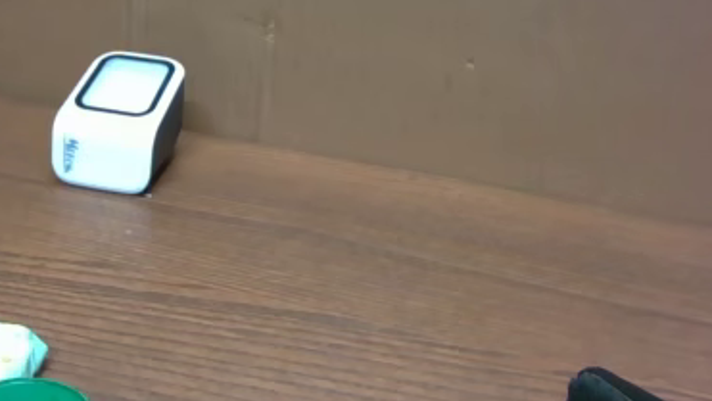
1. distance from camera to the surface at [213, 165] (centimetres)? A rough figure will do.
58 cm
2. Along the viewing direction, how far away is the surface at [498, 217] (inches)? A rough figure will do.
23 in
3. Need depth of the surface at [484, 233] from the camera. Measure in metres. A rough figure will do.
0.54 m
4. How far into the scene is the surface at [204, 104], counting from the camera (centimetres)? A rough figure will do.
64 cm
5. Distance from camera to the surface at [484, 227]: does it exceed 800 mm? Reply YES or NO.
NO
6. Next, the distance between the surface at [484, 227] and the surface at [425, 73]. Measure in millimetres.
152 mm
